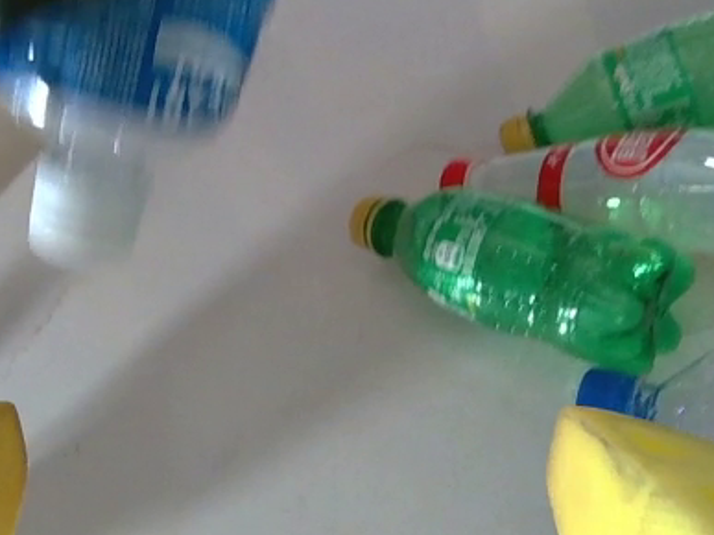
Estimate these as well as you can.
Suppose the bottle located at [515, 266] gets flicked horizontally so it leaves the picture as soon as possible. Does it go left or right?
right
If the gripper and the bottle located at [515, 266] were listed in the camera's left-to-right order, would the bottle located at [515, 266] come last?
yes
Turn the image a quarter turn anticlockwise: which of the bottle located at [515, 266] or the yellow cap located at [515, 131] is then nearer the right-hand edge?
the bottle
